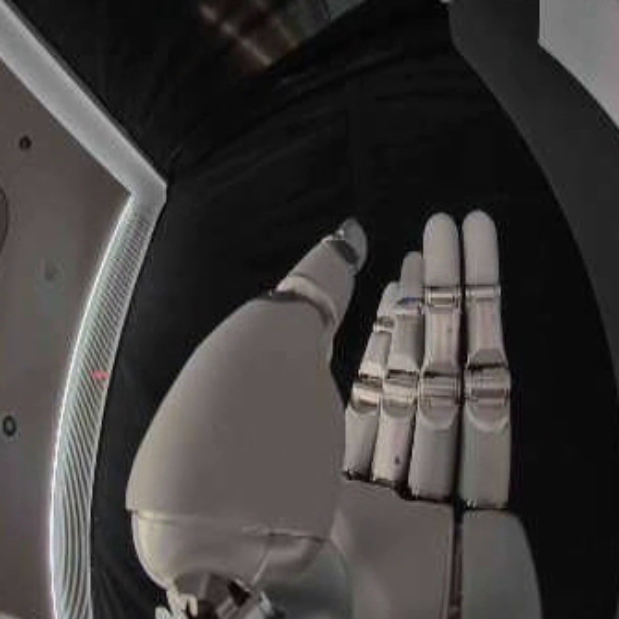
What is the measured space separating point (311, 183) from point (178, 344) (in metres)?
0.778

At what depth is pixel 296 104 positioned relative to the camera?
117.9cm

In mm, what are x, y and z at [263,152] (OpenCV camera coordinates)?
(-232, -632, 1164)

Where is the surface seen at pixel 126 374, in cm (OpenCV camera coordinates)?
(-107.0, 28.2, 121.6)

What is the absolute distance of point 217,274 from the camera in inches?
40.29

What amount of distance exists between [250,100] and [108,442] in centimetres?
179.8

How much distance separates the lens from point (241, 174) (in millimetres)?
1196

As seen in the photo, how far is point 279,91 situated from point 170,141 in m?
0.803

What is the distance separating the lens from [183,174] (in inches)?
65.07

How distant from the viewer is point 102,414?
1.225 m

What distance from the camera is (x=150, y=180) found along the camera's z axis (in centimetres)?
159.5

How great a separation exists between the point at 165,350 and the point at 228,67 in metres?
1.176

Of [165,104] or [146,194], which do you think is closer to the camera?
[165,104]

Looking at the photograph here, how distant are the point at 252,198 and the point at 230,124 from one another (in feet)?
2.091

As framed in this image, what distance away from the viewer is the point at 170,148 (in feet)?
4.826

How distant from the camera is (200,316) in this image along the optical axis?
0.992 metres

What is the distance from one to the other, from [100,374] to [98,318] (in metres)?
0.296

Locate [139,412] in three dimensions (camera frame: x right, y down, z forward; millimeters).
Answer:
(-853, 397, 1040)

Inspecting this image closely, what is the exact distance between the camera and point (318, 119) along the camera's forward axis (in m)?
1.034

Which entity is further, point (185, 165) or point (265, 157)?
point (185, 165)
